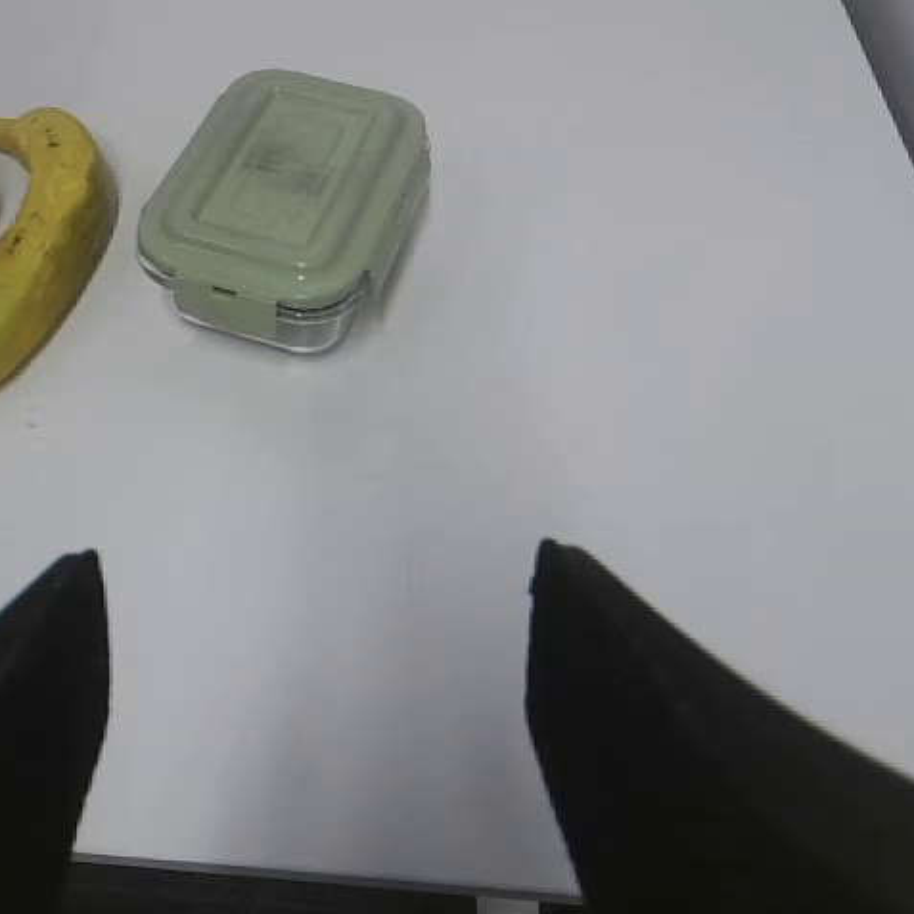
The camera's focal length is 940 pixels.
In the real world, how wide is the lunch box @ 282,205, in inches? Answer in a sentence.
Measured across, the lunch box @ 282,205 comes to 4.4in.
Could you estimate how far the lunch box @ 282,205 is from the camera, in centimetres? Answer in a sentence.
The lunch box @ 282,205 is at a depth of 40.6cm.
